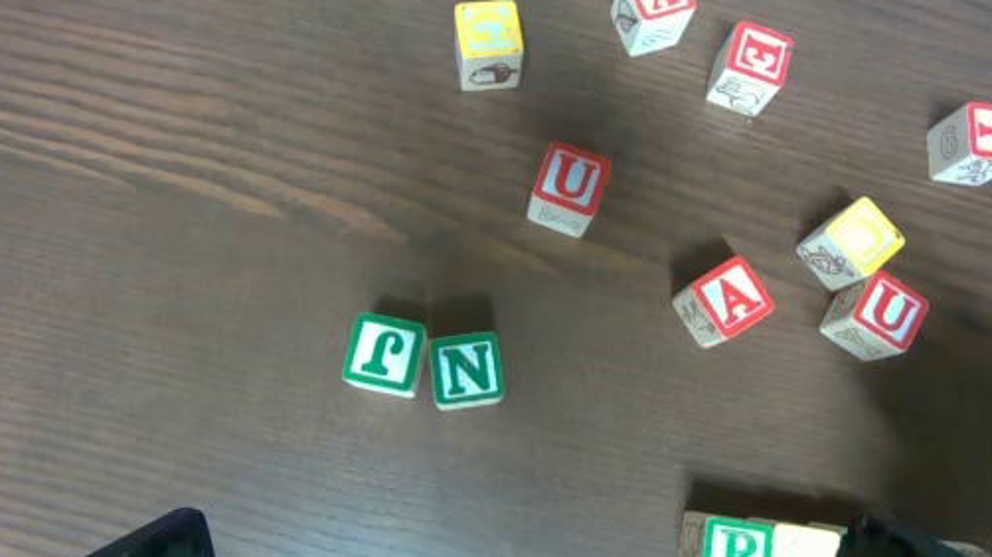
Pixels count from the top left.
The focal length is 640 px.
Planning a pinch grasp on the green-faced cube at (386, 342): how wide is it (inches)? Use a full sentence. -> To fit around the green-faced cube at (386, 342), the fingers should spread 1.2 inches.
